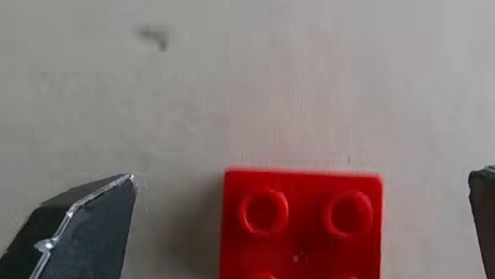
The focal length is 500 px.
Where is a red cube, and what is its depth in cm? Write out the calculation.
Position in the image: (302, 251)
Edge pixels: (220, 250), (380, 255)
Span in the image = sqrt((380 - 220)^2 + (255 - 250)^2) = 160 px
Actual span ≈ 3.0 cm
Distance from the camera = focal length * actual span / span in the image = 500 * 3.0 / 160 = 9.4 cm
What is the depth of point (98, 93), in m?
0.120
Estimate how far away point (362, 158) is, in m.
0.122
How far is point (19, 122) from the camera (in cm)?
11.8
